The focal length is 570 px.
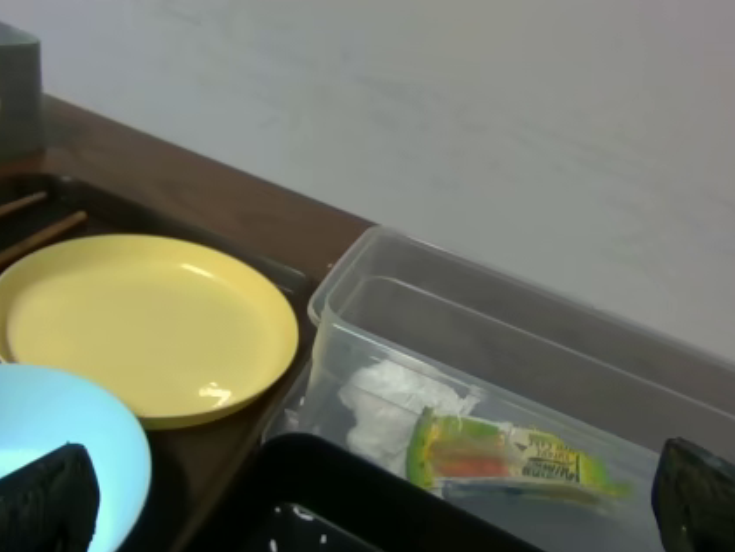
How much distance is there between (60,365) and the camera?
0.31 metres

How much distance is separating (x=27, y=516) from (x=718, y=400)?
38.1 cm

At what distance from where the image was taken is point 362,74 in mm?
572

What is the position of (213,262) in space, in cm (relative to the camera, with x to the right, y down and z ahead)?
(-11.5, -1.0, 42.4)

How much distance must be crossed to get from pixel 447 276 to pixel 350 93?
0.975 ft

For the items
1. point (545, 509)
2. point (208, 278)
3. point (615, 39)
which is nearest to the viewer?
point (545, 509)

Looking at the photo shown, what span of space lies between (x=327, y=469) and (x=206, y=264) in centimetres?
20.8

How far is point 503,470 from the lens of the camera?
0.32 m

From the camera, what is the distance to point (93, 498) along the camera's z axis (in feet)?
0.31

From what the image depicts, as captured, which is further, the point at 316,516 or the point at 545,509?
the point at 545,509

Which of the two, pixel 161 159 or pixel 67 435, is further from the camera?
pixel 161 159

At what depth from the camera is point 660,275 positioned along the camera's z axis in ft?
1.87

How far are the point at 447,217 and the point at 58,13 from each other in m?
0.49

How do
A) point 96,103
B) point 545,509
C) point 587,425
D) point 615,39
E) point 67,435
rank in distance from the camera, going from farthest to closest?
point 96,103 → point 615,39 → point 587,425 → point 545,509 → point 67,435

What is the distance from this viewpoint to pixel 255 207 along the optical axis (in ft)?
1.89

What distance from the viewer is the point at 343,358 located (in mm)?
266

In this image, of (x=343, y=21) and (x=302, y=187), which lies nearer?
(x=343, y=21)

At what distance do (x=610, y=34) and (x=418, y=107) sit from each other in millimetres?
182

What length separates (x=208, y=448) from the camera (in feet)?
0.98

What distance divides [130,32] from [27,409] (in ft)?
1.66

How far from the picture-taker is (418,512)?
0.870ft

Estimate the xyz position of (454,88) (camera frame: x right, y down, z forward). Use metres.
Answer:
(0.085, -0.182, 0.553)

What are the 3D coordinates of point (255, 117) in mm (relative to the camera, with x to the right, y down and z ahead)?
(-122, -173, 621)
